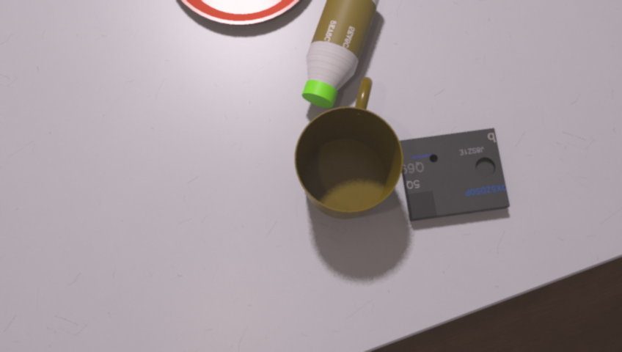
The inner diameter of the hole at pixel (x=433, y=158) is 8 mm.
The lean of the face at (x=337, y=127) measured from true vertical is 4 degrees.
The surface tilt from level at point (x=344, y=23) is 5 degrees.
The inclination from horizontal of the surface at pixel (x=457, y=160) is 0 degrees.
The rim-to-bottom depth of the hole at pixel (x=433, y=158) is 12 mm.
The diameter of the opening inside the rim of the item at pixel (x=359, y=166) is 84 mm.
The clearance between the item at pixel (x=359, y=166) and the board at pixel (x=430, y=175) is 14 mm.
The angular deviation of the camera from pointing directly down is 12 degrees.
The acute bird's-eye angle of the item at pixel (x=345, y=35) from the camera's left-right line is 71 degrees.
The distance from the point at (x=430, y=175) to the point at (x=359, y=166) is 65 mm.
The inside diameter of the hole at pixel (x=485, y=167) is 18 mm.
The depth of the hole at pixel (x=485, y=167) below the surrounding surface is 5 mm.
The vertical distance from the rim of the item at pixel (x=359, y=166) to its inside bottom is 77 mm.
